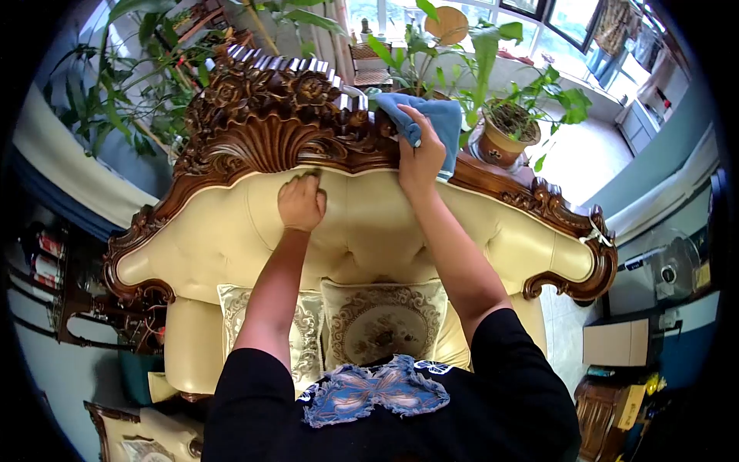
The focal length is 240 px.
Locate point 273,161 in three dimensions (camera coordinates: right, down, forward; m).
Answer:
(-0.177, -0.130, 0.417)

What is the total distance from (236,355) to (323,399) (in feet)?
0.412

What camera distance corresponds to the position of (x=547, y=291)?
4.217 ft

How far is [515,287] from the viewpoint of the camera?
692 mm

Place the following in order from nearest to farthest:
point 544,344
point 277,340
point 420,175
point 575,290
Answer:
point 277,340, point 420,175, point 575,290, point 544,344

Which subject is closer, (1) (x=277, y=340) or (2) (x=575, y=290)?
(1) (x=277, y=340)

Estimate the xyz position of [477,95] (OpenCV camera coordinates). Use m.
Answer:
(0.155, -0.186, 0.263)

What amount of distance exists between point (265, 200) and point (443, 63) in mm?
616

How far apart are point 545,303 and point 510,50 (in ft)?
7.373

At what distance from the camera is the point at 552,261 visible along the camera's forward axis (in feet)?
1.707

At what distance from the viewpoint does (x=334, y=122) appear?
0.363 metres

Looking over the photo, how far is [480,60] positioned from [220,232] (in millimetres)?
691

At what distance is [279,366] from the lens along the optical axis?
260mm

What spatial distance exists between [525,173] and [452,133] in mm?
557

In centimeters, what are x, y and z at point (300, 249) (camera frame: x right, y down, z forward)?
(-12.4, 3.8, 43.9)

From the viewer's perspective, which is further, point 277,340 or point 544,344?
point 544,344

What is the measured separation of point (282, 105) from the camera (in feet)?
1.073

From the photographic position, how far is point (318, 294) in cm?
82.7

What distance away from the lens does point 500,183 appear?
52.8 centimetres

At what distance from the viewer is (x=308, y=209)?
1.457ft

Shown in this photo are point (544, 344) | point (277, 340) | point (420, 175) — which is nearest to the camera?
point (277, 340)

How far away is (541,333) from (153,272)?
1.601 metres
